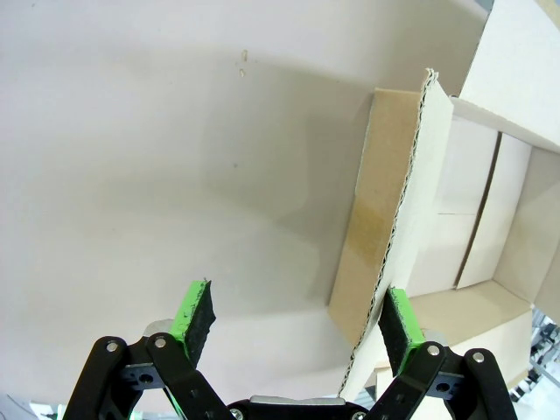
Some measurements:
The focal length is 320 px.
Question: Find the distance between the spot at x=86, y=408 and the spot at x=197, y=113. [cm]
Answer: 22.1 cm.

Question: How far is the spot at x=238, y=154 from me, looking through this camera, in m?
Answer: 0.262 m.

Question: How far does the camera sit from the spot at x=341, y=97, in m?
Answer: 0.272 m.

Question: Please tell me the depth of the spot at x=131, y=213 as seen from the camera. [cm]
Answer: 25.0 cm.

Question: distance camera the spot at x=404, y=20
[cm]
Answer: 26.0 cm.

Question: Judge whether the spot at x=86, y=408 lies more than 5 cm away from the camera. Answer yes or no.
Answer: Yes.

